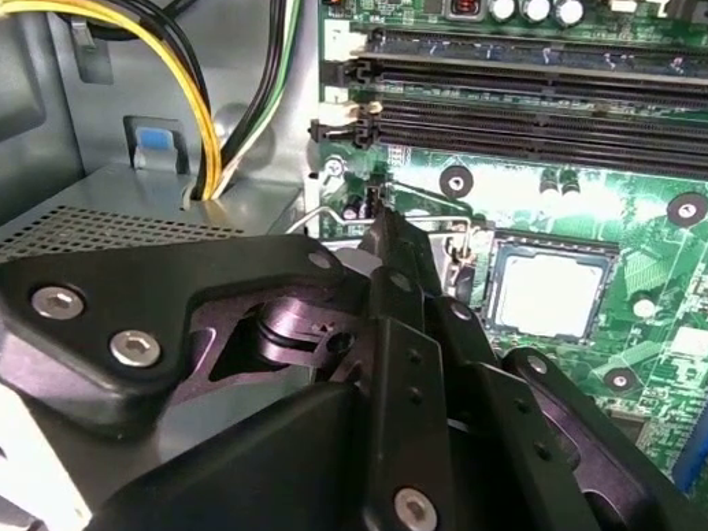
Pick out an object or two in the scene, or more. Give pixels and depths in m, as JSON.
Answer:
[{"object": "cpu", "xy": [547, 293], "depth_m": 0.197}]

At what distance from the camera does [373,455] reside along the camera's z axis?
69 mm

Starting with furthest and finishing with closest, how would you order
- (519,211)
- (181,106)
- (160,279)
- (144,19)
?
(181,106), (519,211), (144,19), (160,279)

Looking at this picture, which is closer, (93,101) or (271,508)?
(271,508)

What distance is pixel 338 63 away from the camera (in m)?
0.161

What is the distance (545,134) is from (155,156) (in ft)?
0.494

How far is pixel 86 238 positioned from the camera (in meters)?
0.176

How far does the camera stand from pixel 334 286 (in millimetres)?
114

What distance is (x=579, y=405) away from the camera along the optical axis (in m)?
0.114

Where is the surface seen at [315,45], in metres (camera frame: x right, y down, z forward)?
(-0.013, -0.074, 0.185)

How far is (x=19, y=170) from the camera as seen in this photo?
20.6 cm

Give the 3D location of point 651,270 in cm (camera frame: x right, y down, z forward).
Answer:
(10.5, 0.2, 18.9)

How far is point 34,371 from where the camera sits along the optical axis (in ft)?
0.219

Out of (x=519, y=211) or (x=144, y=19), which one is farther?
(x=519, y=211)

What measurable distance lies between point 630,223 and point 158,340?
0.164m

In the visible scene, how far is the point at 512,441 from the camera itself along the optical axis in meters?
0.085

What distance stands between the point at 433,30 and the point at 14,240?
14.7 cm

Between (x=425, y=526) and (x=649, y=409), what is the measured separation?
0.644 ft
